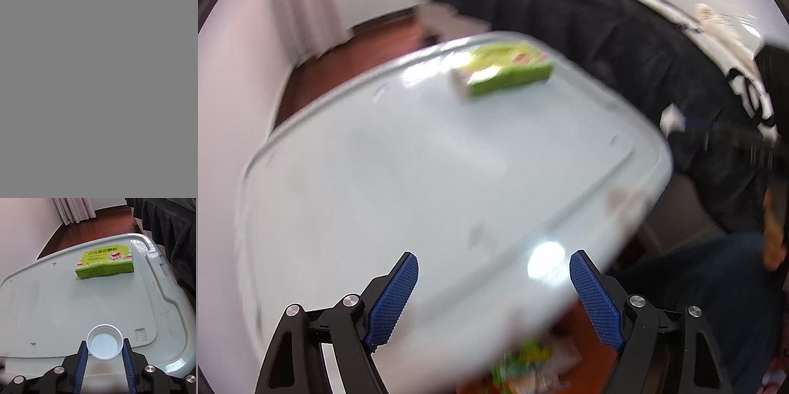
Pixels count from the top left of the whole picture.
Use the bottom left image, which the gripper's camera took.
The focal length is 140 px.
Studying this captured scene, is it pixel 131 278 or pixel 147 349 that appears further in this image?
pixel 131 278

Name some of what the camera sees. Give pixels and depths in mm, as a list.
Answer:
- pale grey bin lid [51,301]: 304 mm
- white plastic cap [104,345]: 115 mm
- green carton [105,262]: 287 mm

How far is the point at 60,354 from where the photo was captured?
0.21 m

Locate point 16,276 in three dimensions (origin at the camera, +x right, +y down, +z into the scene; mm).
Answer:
(-314, -81, 456)

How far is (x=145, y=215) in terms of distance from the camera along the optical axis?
43.4 centimetres

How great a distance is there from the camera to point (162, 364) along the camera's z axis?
6.11 inches

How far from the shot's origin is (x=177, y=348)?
0.16 metres

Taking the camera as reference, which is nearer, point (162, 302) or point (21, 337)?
point (162, 302)

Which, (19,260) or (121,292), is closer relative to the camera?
(121,292)

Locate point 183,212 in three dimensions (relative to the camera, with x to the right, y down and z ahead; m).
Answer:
(0.165, -0.175, 0.196)

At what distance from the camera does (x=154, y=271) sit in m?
0.27

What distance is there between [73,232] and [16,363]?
5.141 feet

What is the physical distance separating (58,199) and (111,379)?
194.3 cm

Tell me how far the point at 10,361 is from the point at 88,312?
0.21 metres

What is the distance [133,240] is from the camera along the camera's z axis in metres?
0.38

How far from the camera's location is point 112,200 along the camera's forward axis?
1.54m

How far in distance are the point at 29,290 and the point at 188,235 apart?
41.5 centimetres

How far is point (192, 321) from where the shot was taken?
17.6 cm
